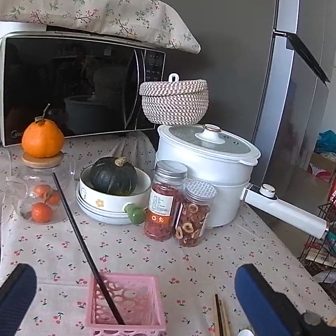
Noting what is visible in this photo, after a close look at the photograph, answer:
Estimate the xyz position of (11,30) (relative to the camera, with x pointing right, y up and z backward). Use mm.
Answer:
(-302, 296, -388)

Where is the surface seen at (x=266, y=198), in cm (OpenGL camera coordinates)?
(20.7, -5.8, -50.0)

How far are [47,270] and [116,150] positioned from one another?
45.4 cm

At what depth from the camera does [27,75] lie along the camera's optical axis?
1.444ft

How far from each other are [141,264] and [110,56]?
47.8 cm

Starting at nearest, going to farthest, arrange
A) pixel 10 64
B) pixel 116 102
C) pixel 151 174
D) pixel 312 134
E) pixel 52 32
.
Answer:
pixel 10 64
pixel 52 32
pixel 116 102
pixel 151 174
pixel 312 134

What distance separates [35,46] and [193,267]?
532mm

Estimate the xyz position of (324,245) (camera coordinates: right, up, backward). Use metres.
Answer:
(0.444, -0.198, -0.582)

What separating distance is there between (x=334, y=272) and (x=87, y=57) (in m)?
0.805

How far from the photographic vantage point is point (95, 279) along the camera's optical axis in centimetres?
24.2

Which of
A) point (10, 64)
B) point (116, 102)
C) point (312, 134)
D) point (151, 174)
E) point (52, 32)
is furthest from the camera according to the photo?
point (312, 134)

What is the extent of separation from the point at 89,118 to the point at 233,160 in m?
0.365

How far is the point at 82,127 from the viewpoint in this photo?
0.601 metres

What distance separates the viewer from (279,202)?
1.629 ft

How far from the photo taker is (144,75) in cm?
63.3

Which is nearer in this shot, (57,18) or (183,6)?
(57,18)

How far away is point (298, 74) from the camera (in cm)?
67.8

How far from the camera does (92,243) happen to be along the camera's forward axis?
42.1 centimetres

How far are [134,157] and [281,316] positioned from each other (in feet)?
2.445

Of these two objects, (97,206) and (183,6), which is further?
(183,6)

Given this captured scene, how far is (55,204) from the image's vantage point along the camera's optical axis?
0.496 m

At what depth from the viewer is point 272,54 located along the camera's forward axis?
0.639 metres
